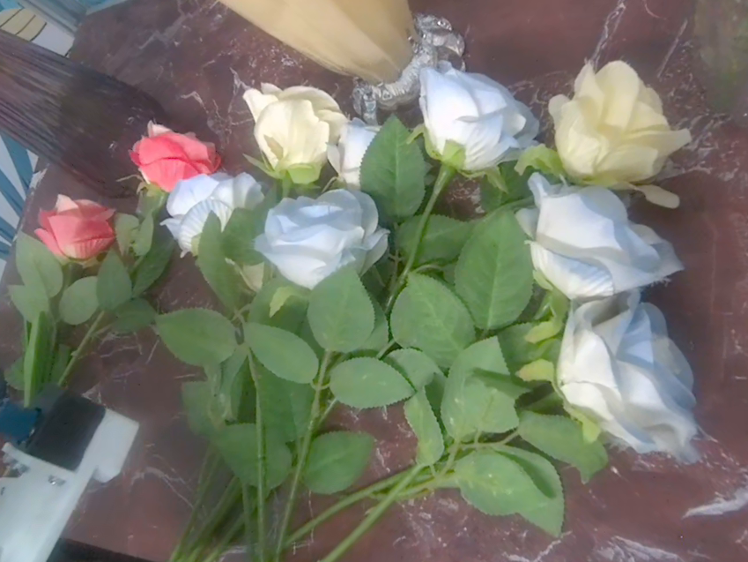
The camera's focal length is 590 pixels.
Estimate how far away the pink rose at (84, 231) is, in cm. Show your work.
Real size ≈ 6.7 cm
Endpoints: (40, 222), (114, 237)
Apparent size = √((114 - 40)² + (237 - 222)²) = 76 px
Distance from the camera = focal length × real size / apparent size = 590 × 6.7 / 76 = 52.0 cm
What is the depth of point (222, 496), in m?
0.417
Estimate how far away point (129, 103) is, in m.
0.546
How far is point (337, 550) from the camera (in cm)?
36.2
